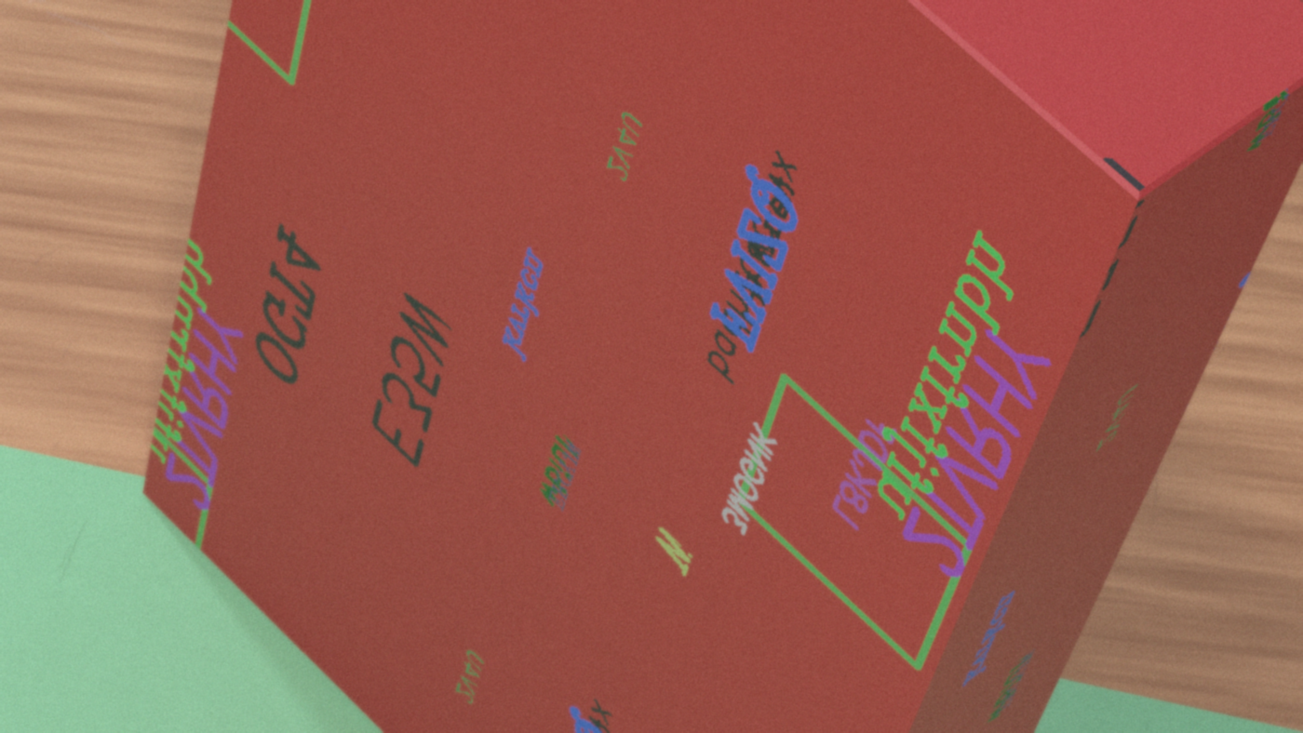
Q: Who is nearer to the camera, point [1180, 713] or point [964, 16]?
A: Point [964, 16].
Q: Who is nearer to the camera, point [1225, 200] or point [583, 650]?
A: Point [1225, 200].
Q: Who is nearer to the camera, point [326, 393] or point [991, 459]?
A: Point [991, 459].
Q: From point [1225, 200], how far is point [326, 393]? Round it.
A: ~23 centimetres.
